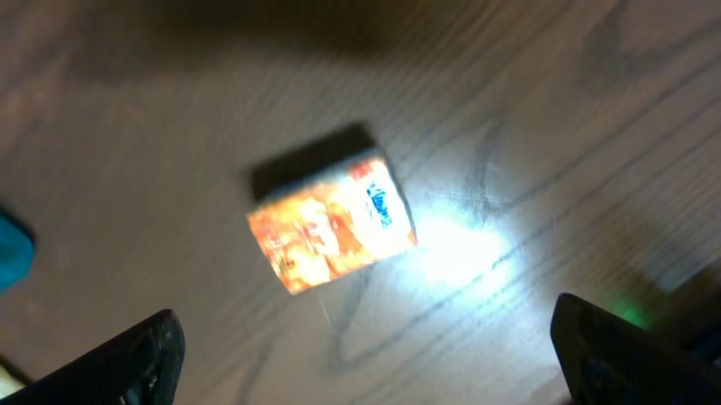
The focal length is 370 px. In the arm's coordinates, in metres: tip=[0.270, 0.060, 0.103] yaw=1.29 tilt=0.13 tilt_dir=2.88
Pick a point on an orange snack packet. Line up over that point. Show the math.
Orange snack packet: pixel (334, 226)
Spot straight below the gripper: (358, 219)
Error right in the image ≈ -0.012 m
Error up in the image ≈ -0.004 m
Image right, in the arm's axes = (cos(yaw), sin(yaw)) = (cos(1.29), sin(1.29)) = (0.277, 0.961)
Image up, in the arm's axes = (-sin(yaw), cos(yaw)) = (-0.961, 0.277)
Move = error right * image right + error up * image up = -0.012 * (0.277, 0.961) + (-0.004) * (-0.961, 0.277) = (0.001, -0.013) m
New position = tip + move = (0.270, 0.060) + (0.001, -0.013) = (0.271, 0.047) m
Length of the move = sqrt(0.001^2 + (-0.013)^2) = 0.013 m
Lined up to begin with (within 0.02 m)? 0.013 < 0.02, so yes
